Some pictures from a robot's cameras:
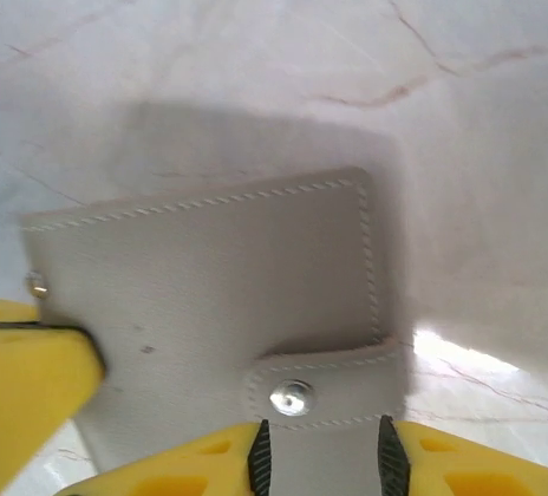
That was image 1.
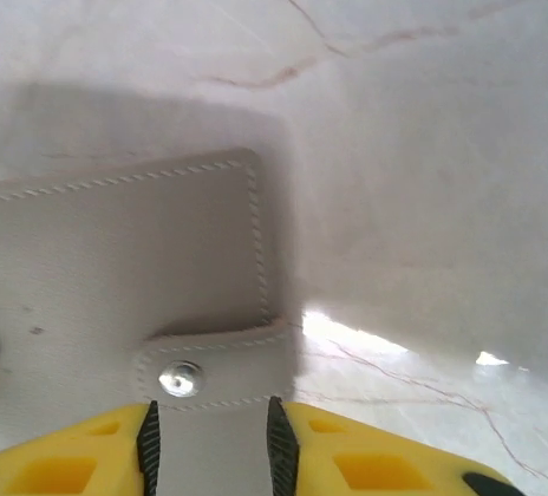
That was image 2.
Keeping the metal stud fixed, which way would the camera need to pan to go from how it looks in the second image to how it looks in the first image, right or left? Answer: Left
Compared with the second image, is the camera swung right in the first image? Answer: No
